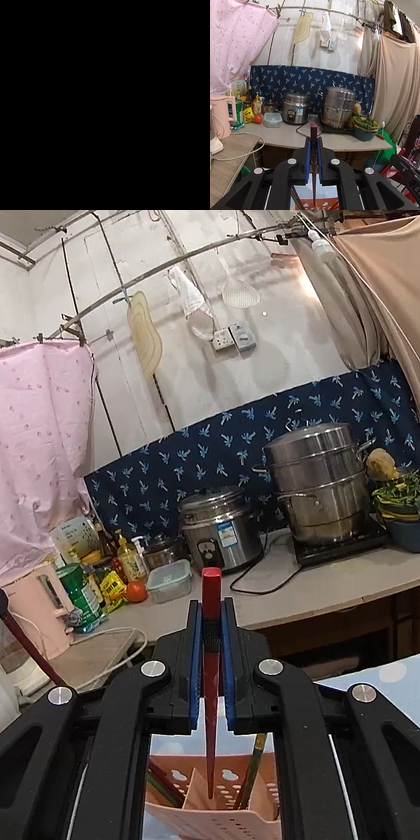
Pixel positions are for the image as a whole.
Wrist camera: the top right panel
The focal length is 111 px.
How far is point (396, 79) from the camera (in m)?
0.99
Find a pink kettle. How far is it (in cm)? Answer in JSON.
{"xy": [222, 115], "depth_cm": 47.2}
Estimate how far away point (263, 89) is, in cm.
113.5
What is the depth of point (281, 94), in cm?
115.9
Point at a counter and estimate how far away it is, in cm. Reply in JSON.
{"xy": [285, 136], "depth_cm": 74.4}
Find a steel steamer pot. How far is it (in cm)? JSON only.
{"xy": [338, 108], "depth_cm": 84.4}
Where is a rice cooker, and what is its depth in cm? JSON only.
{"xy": [295, 109], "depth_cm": 89.9}
